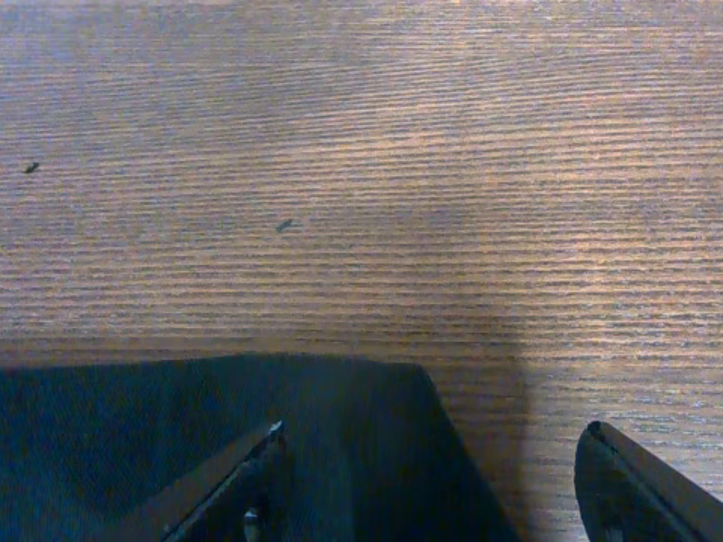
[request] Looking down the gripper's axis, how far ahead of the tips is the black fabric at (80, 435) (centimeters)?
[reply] The black fabric at (80, 435): 2.0 centimeters.
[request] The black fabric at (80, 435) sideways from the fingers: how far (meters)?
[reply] Something like 0.088 meters left.
